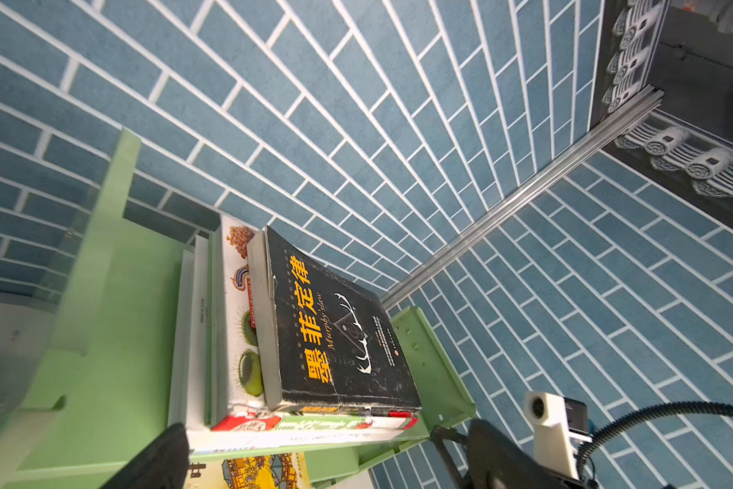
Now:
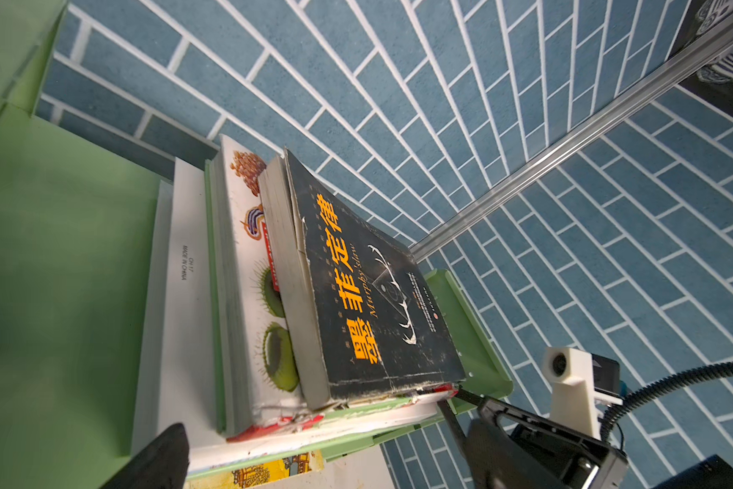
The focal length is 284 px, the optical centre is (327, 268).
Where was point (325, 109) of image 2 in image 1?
[308, 181]
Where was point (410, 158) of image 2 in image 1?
[383, 213]
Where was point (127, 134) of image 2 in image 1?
[152, 206]
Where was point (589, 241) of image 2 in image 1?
[544, 279]
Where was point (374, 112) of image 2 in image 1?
[348, 181]
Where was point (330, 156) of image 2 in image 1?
[314, 215]
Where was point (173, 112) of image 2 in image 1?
[188, 189]
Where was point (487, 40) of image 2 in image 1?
[432, 128]
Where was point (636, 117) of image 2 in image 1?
[572, 175]
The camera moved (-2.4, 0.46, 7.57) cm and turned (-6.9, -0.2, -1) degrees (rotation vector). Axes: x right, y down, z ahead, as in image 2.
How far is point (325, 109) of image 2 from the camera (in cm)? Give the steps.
In image 1: (308, 181)
Lens distortion: small, but non-square pixels can throw off triangulation
Estimated depth ≈ 36.4 cm
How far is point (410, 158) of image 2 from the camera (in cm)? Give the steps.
In image 1: (383, 213)
Lens distortion: small
With the camera's turn undone = (383, 213) rotated by (6.9, 0.2, 1) degrees = (387, 177)
Disparity in x = 387 - 410 = -23 px
Pixels from centre = 387 - 327 = 60 px
Depth = (focal length * move right - pixels from centre * move ahead) / disparity = (284 * (-2.4) - 60 * 7.57) / (-23) = (-681.6 - 454.2) / (-23) = -1135.8 / (-23) = 49.4 cm
